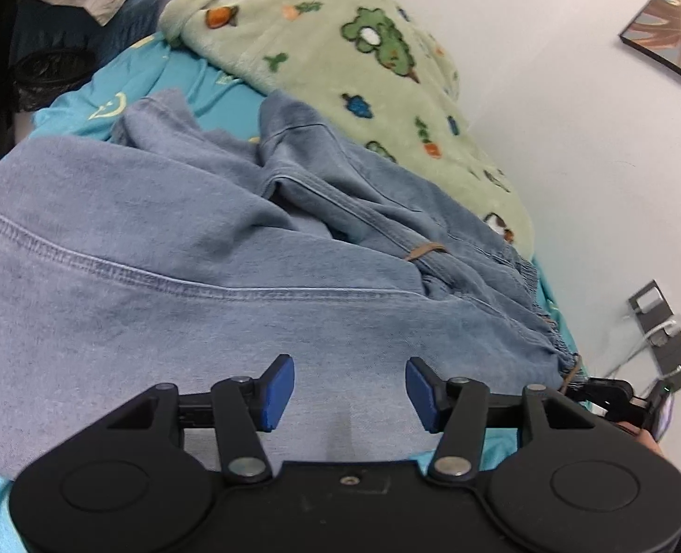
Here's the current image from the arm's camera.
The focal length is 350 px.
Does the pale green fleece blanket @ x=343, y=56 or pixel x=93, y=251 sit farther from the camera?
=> Of the two, the pale green fleece blanket @ x=343, y=56 and pixel x=93, y=251, the farther is the pale green fleece blanket @ x=343, y=56.
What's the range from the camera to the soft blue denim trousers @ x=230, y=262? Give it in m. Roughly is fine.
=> From where the picture was taken, the soft blue denim trousers @ x=230, y=262 is about 0.24 m away.
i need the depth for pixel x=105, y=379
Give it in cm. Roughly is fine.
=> The z-distance from the camera to pixel x=105, y=379 is 16 cm.
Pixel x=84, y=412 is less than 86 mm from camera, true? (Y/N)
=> N
